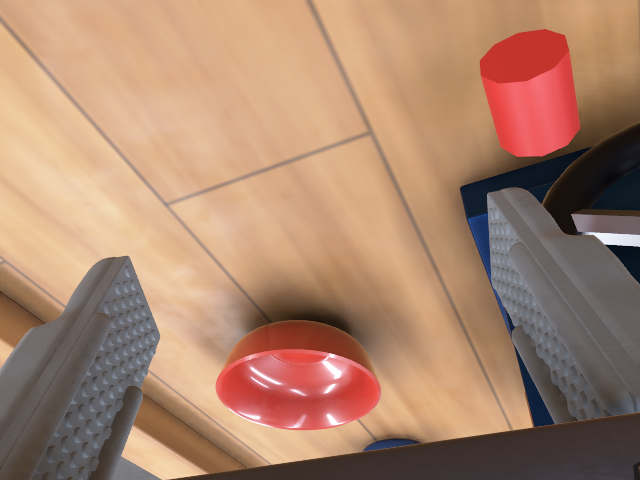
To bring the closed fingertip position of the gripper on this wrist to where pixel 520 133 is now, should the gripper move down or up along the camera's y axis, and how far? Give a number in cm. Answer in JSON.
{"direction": "up", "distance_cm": 3.8}

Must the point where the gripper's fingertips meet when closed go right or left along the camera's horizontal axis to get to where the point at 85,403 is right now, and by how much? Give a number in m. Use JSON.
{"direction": "left", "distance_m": 0.047}

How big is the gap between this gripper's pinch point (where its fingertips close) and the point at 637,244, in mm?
112

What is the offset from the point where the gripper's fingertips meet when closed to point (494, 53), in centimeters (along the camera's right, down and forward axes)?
(5.2, -6.1, 0.7)

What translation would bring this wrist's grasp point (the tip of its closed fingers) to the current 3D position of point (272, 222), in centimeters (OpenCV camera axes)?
(-2.5, -1.8, 16.3)

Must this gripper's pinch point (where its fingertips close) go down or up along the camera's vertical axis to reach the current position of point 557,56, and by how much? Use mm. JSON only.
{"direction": "up", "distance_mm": 56}

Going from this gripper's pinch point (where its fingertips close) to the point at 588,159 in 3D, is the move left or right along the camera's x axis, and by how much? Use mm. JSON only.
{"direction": "right", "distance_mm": 100}

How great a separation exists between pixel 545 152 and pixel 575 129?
0.036ft

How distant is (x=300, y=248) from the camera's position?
331 millimetres

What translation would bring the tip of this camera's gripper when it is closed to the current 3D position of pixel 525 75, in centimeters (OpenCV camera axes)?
(5.6, -5.1, -0.5)

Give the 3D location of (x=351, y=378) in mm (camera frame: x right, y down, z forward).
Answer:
(23, 100, 406)

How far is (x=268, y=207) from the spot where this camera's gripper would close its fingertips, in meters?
0.158

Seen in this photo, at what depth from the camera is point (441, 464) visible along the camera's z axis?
62 mm

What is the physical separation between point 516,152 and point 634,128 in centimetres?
6.9

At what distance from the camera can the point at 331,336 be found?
351mm

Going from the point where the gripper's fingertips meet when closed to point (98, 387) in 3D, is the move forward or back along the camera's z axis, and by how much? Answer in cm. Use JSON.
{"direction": "back", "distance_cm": 3.2}

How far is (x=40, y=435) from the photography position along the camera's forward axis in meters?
0.096

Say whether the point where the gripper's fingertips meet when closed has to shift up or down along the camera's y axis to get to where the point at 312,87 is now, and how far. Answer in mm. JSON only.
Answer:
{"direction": "up", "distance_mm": 76}

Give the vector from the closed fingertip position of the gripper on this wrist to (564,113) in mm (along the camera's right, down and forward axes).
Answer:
(70, -43, 3)

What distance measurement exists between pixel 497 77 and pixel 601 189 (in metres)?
0.078
